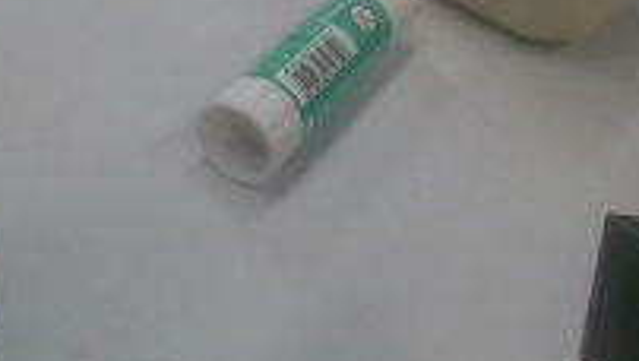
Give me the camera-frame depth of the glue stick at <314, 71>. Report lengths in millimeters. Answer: Around 188mm
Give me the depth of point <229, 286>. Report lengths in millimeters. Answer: Around 162mm
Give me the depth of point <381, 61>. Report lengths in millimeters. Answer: Around 237mm
